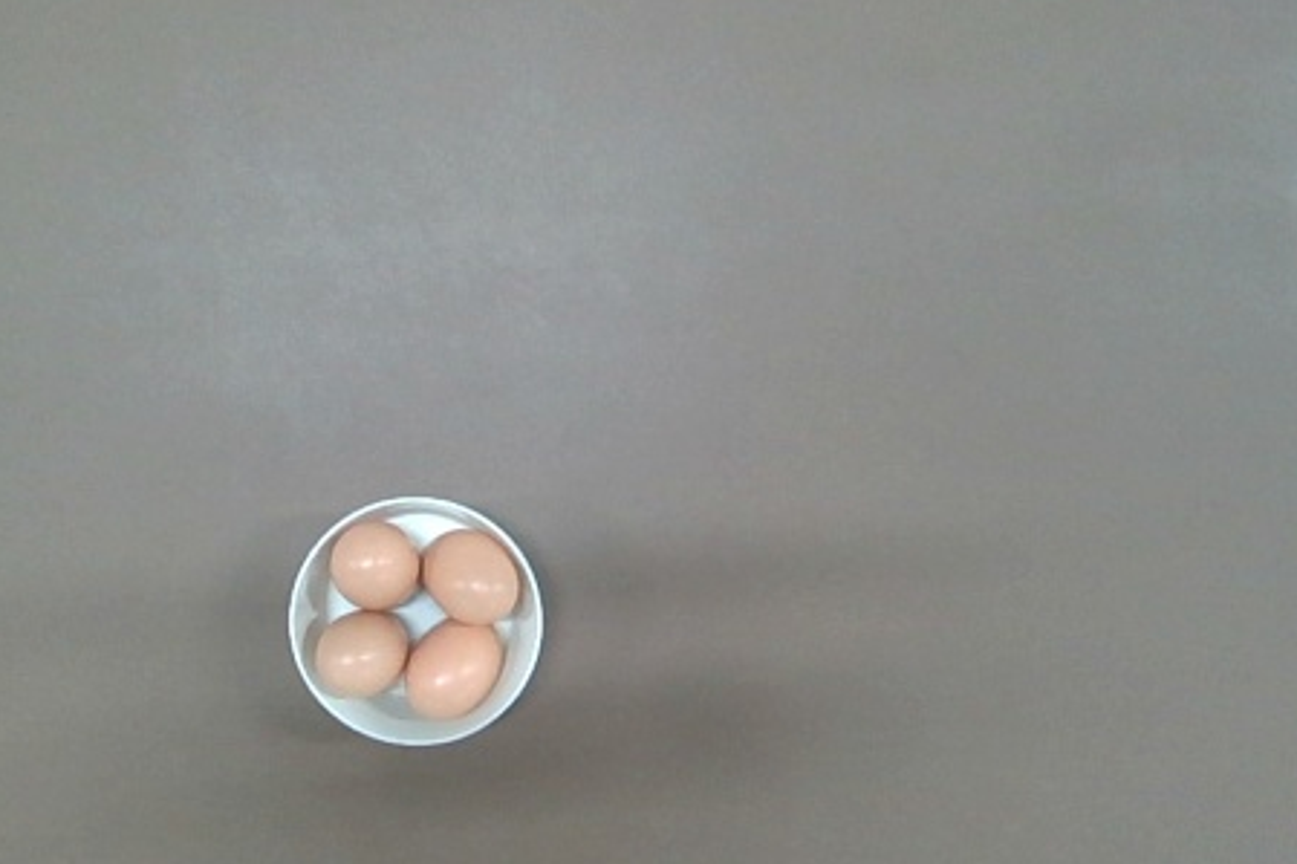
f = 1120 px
If told to leave out the wider object, which of the egg @ (454, 666) or the white bowl @ (385, 718) would you keep?
a. the white bowl
b. the egg
b
If this photo were rotated 180 degrees, would the white bowl @ (385, 718) end up left of centre?
a. yes
b. no
b
If the white bowl @ (385, 718) rested centered on top of the egg @ (454, 666), would it hide the egg @ (454, 666) from a camera looking straight down?
a. yes
b. no
a
